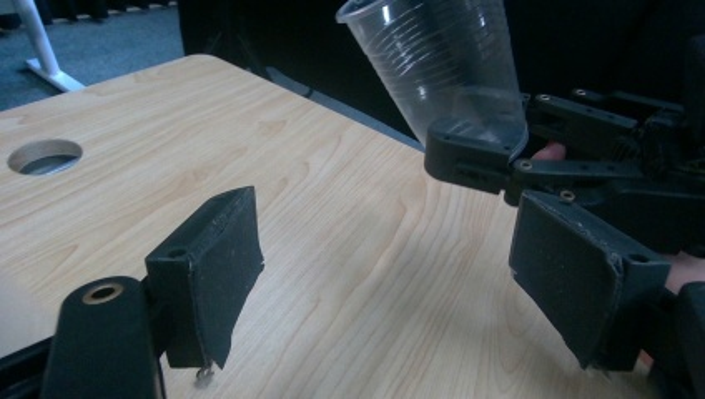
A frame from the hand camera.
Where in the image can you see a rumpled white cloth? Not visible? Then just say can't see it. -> can't see it
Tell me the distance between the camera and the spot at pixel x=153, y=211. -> 11.0 in
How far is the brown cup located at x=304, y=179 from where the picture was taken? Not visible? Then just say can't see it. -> can't see it
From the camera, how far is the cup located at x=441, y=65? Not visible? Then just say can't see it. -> 5.7 in
